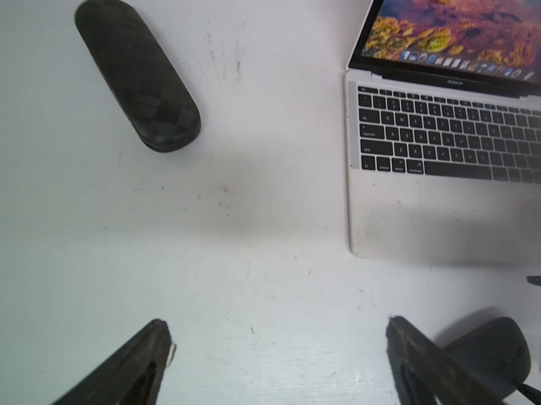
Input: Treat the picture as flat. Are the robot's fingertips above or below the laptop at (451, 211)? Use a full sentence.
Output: The robot's fingertips appear below the laptop at (451, 211) in the picture.
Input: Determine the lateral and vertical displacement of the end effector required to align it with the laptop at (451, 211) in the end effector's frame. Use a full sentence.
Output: It's 20.0 centimetres to the right and 4.3 centimetres down in the gripper's frame.
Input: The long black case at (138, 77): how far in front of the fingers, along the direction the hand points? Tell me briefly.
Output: Approx. 17.1 centimetres.
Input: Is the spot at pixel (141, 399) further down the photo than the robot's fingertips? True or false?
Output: True.
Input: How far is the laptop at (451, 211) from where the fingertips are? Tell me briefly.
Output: 26.5 centimetres in a straight line.
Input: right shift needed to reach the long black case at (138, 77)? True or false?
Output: false
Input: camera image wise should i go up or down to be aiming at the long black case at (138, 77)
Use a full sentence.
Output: Shift up, then it points at the long black case at (138, 77).
